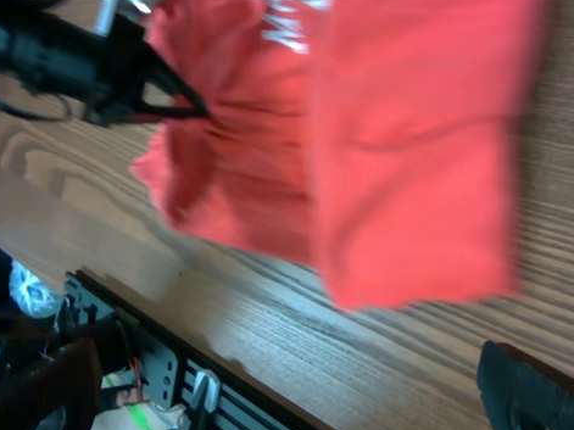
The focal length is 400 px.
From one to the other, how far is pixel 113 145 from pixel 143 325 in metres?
0.221

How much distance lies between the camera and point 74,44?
0.971 ft

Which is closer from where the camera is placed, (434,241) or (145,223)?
(434,241)

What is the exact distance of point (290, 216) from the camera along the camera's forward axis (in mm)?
341

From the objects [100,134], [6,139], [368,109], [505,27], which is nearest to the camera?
[505,27]

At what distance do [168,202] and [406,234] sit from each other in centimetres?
23.8

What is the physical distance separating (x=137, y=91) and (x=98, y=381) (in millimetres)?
279

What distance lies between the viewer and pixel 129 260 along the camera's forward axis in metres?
0.486

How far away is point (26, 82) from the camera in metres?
0.301

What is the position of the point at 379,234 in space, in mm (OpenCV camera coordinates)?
(68, 14, 289)

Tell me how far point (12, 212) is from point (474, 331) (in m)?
0.720

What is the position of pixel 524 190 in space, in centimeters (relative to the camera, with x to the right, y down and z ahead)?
(14.8, -1.5, 24.1)

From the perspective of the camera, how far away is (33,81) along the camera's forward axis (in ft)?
0.980

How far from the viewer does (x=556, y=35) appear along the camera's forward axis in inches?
8.98

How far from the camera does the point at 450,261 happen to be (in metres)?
0.265

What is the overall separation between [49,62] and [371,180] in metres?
0.252

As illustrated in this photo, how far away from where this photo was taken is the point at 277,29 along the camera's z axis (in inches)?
13.27

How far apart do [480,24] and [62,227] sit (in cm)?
57.2

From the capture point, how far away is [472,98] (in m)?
0.251

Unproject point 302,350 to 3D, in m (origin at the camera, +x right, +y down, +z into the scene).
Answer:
(0.014, 0.118, 0.345)

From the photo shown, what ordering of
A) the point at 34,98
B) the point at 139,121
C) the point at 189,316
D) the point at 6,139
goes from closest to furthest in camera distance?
the point at 139,121 < the point at 189,316 < the point at 34,98 < the point at 6,139

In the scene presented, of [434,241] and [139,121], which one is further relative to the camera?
[139,121]

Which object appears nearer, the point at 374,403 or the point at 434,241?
the point at 434,241
